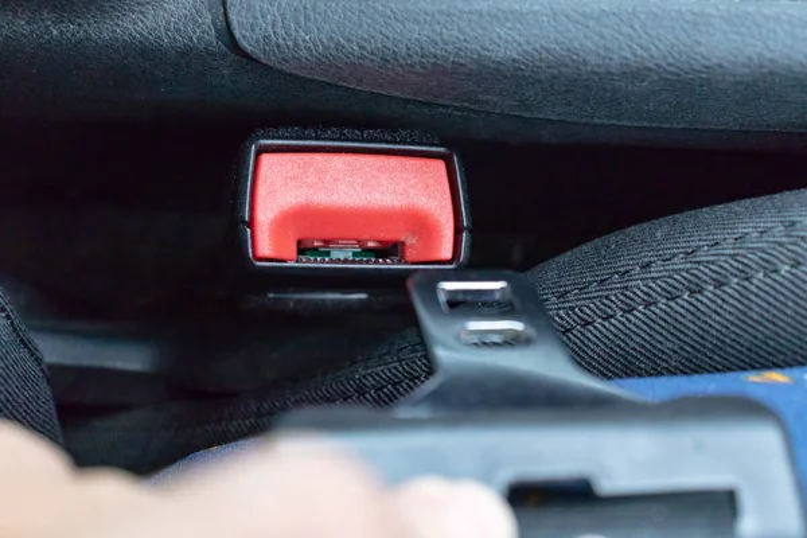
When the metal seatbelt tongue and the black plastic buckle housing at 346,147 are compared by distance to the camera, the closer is the metal seatbelt tongue.
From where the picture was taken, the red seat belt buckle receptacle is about 265mm away.
